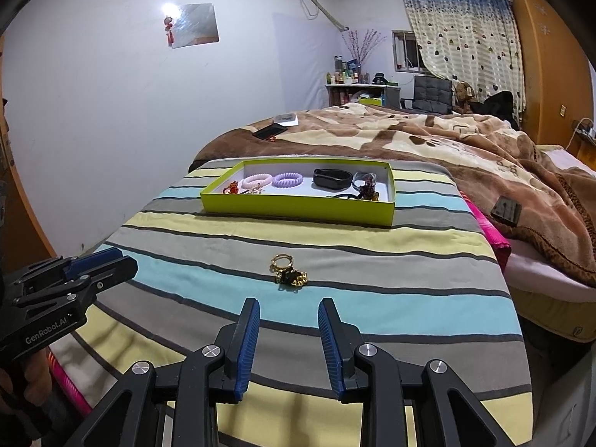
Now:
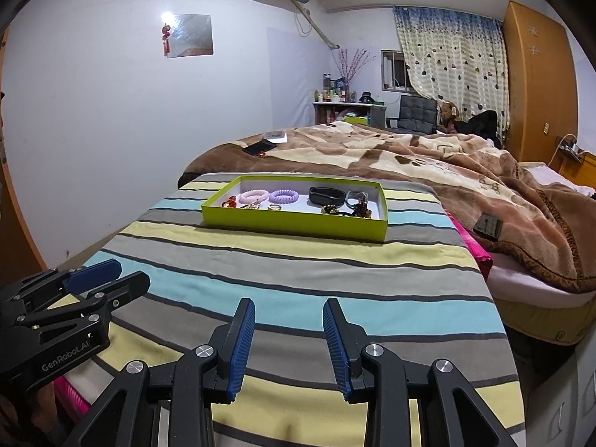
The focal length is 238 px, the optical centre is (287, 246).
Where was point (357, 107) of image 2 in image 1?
[370, 88]
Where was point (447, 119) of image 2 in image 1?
[462, 100]
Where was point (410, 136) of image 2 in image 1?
[425, 116]
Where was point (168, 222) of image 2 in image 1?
[170, 211]
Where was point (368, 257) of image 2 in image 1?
[372, 243]
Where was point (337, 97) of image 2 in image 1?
[350, 78]
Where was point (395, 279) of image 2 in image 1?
[401, 268]
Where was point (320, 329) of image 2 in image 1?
[316, 326]
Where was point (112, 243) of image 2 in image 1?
[115, 235]
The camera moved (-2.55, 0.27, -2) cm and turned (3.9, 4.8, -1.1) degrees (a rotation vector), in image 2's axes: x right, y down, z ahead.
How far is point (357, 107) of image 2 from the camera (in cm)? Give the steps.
Same point in image 1: (370, 88)
Lens distortion: too large to triangulate
Estimated depth ≈ 225.1 cm
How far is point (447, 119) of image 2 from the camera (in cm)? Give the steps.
Same point in image 1: (462, 100)
Lens distortion: too large to triangulate
Estimated depth ≈ 174.7 cm
